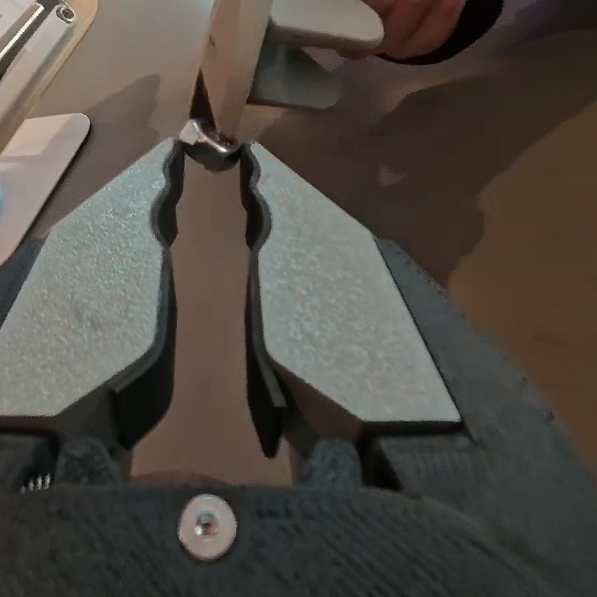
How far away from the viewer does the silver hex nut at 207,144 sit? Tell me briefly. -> 13.6 cm from the camera.
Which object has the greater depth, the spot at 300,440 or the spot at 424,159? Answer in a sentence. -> That's the spot at 424,159.
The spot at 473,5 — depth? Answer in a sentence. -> I'd estimate 20.4 cm.
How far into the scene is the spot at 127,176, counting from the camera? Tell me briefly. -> Roughly 10.4 cm from the viewpoint.
